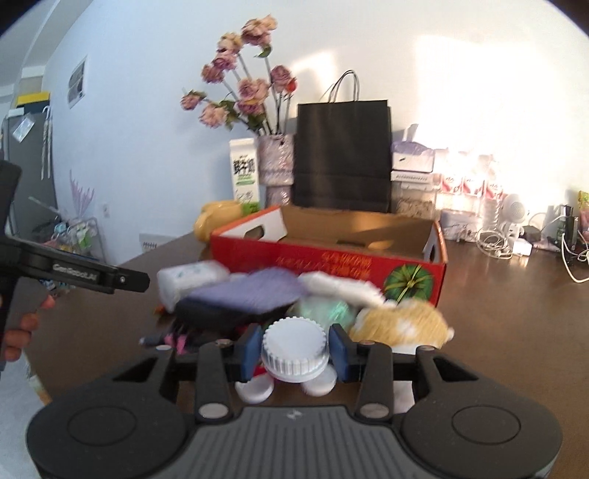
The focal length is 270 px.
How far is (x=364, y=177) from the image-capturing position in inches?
25.42

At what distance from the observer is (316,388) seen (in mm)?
210

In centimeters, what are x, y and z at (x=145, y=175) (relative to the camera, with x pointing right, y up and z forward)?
(-73.5, 44.2, 114.4)

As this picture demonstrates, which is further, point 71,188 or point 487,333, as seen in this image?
point 71,188

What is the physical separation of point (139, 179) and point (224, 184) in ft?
1.895

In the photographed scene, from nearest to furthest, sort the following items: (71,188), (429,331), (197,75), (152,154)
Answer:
(429,331), (197,75), (152,154), (71,188)

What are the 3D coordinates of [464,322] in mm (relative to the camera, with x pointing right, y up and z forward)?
(210, -70, 289)

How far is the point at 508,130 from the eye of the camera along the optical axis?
511mm

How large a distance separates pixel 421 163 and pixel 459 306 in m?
0.379

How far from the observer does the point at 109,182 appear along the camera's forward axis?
51.18 inches

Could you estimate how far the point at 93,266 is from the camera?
182 millimetres

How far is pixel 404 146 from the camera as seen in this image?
55.5 cm

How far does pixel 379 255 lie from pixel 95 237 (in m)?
1.928

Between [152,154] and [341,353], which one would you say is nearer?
[341,353]

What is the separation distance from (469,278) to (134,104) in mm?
1512

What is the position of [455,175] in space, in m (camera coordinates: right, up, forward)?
(0.423, 0.239, 0.607)

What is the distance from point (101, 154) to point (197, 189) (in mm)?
894

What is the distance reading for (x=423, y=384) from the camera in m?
0.070

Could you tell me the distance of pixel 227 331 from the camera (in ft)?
0.790

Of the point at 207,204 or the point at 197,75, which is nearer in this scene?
the point at 207,204

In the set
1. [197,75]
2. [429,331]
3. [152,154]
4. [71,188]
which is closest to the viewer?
[429,331]

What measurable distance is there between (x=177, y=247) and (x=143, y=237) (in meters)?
0.918

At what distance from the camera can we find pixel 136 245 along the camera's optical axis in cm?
136.5
